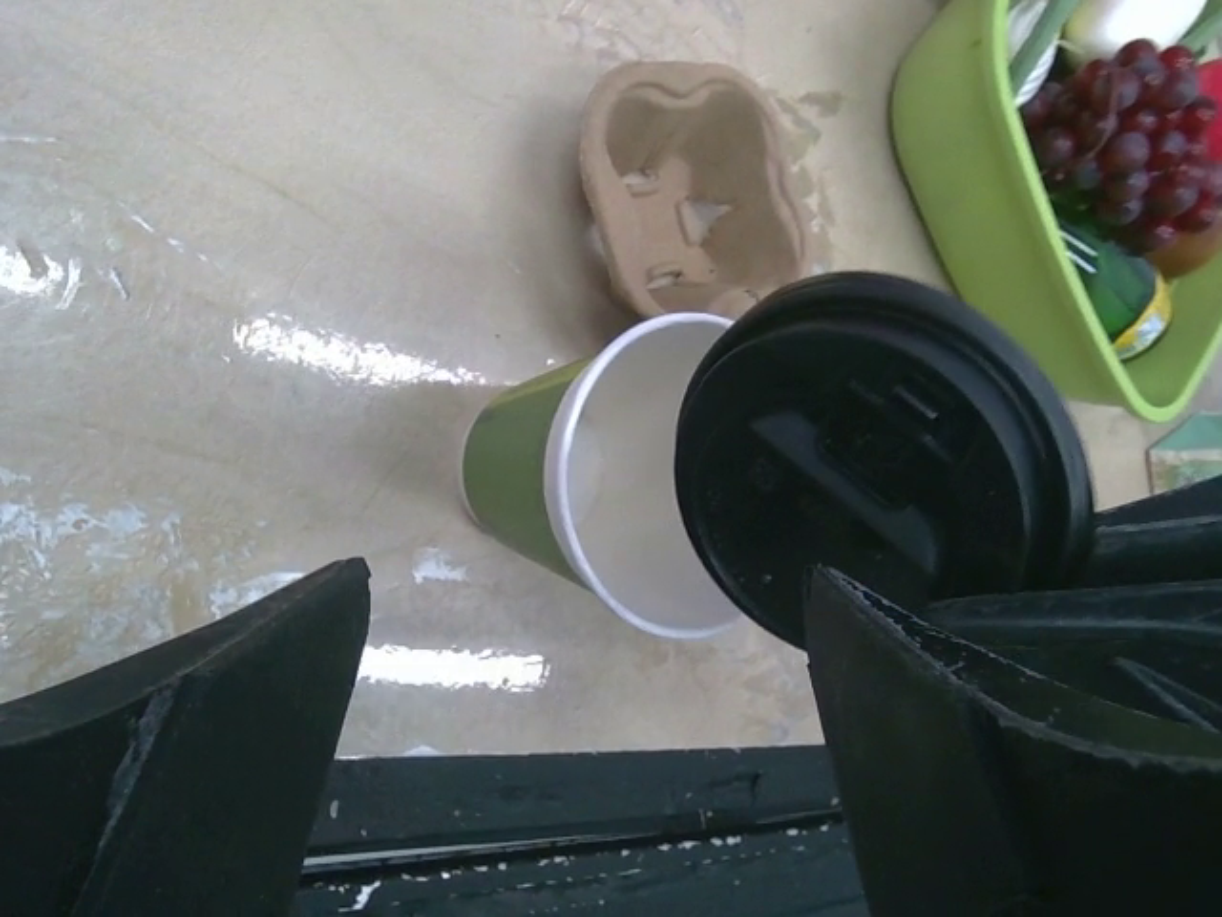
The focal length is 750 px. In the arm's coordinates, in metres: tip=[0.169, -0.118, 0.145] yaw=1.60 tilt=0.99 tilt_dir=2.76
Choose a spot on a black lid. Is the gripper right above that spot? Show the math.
Black lid: at (871, 434)
Spot straight below the gripper: (392, 541)
Error right in the image ≈ 0.051 m
Error up in the image ≈ 0.031 m
Image right, in the arm's axes = (cos(yaw), sin(yaw)) = (cos(1.60), sin(1.60)) = (-0.029, 1.000)
Image up, in the arm's axes = (-sin(yaw), cos(yaw)) = (-1.000, -0.029)
Move = error right × image right + error up × image up = 0.051 × (-0.029, 1.000) + 0.031 × (-1.000, -0.029) = (-0.032, 0.050) m
Target = tip + move = (0.169, -0.118) + (-0.032, 0.050) = (0.137, -0.068) m
Length of the move = √((-0.032)² + 0.050²) = 0.059 m
Lined up (within 0.02 m)? 0.059 ≥ 0.02, so no
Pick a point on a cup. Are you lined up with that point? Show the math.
Cup: at (558, 440)
Spot straight below the gripper: (392, 541)
Error right in the image ≈ 0.011 m
Error up in the image ≈ 0.031 m
Image right, in the arm's axes = (cos(yaw), sin(yaw)) = (cos(1.60), sin(1.60)) = (-0.029, 1.000)
Image up, in the arm's axes = (-sin(yaw), cos(yaw)) = (-1.000, -0.029)
Move = error right × image right + error up × image up = 0.011 × (-0.029, 1.000) + 0.031 × (-1.000, -0.029) = (-0.031, 0.010) m
Target = tip + move = (0.169, -0.118) + (-0.031, 0.010) = (0.138, -0.108) m
Length of the move = √((-0.031)² + 0.010²) = 0.033 m
Lined up (within 0.02 m)? 0.033 ≥ 0.02, so no
